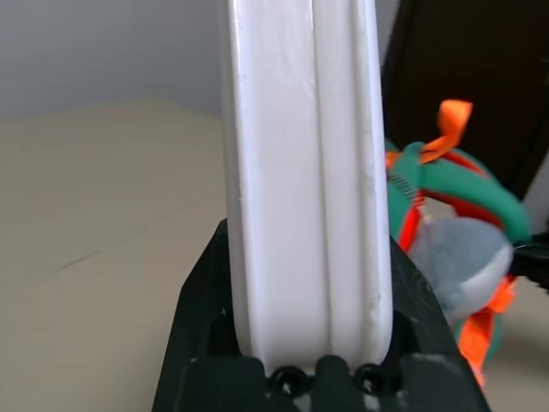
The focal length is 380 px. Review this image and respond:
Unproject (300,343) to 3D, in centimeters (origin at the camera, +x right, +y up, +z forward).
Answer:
(0.5, -2.5, 6.9)

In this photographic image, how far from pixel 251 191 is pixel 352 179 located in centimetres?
1.9

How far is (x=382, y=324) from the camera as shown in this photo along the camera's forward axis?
72mm

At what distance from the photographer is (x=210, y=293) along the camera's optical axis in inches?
3.14

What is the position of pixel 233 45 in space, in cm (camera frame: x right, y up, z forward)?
(-0.8, 3.0, 7.1)

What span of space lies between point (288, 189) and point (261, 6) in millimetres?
35

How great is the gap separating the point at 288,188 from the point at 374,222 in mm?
17

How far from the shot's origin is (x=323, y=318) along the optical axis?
0.070 m

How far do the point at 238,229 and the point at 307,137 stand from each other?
0.021 metres

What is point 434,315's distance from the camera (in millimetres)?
77

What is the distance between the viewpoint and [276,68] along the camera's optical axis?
0.234 feet

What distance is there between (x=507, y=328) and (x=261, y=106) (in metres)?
0.590

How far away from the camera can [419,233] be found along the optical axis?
276mm

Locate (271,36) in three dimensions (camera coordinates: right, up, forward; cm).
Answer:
(-0.1, 3.2, 7.2)

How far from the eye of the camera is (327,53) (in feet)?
0.235

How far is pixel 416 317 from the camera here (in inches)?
3.00

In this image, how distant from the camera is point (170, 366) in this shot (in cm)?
6.9

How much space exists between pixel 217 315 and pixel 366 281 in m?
0.030
